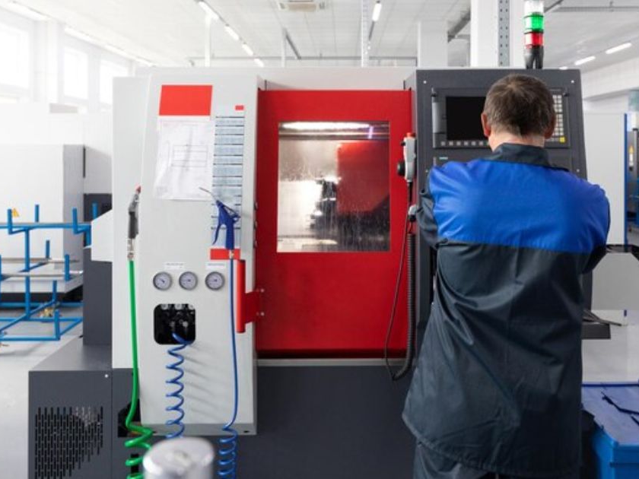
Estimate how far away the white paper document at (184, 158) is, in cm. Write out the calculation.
Opposite edges: (184, 116), (184, 200)
Actual size: about 24.9 cm
Size in the image = 200 - 116 = 84 px
Focal length: about 650 px
Distance from the camera = focal length * actual size / size in the image = 650 * 24.9 / 84 = 192.7 cm
